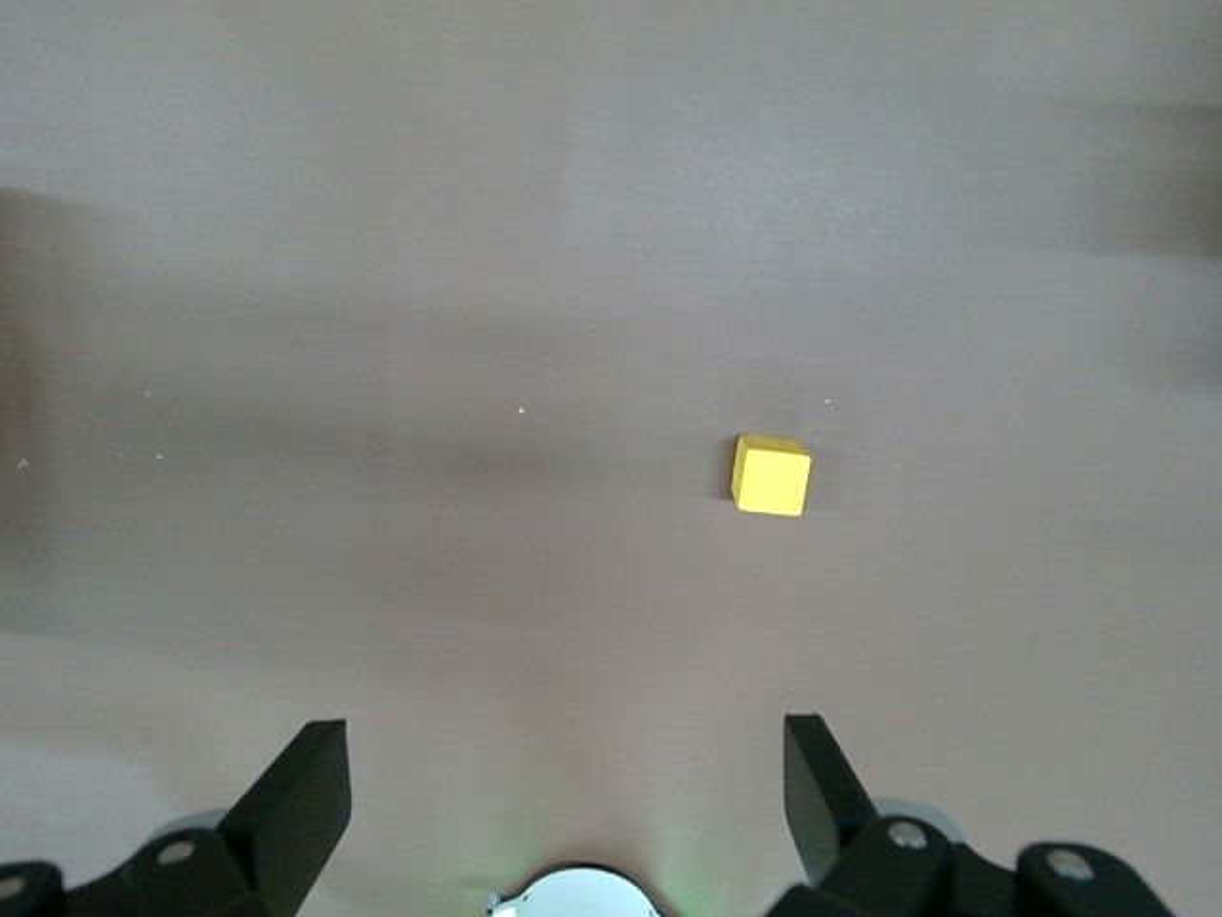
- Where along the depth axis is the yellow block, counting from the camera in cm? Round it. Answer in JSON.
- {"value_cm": 56}
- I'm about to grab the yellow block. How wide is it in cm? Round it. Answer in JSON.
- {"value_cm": 6}
